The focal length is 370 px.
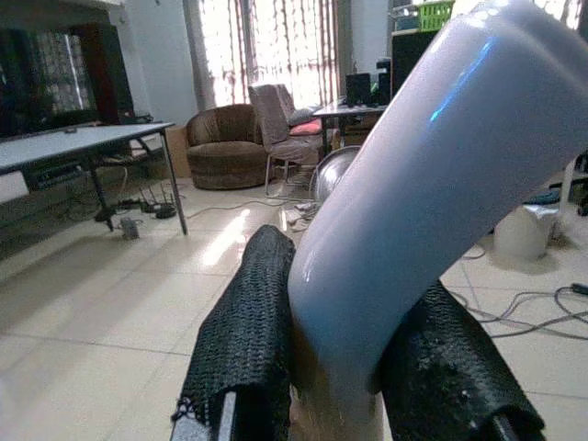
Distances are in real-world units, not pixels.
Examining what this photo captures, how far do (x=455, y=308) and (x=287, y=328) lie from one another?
0.03 metres

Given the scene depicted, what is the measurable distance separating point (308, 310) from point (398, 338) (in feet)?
0.05

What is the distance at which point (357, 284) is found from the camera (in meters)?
0.06

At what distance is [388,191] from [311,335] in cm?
2.9

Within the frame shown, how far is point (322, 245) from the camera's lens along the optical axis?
0.219 ft

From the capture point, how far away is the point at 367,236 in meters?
0.06

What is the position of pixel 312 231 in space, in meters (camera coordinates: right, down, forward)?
(0.004, 0.003, 0.074)

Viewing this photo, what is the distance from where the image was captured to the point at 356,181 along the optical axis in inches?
2.60

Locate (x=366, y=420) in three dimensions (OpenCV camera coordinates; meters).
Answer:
(0.015, 0.043, 0.078)

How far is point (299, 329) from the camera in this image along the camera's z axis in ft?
0.23

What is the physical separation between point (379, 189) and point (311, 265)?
0.060 feet

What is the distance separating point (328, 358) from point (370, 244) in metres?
0.02

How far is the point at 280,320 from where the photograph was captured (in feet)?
0.20

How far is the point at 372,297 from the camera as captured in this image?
0.06m

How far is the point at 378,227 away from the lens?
61 millimetres

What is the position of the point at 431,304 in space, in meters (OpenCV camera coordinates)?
(0.025, 0.016, 0.067)

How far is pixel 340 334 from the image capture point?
0.07 metres
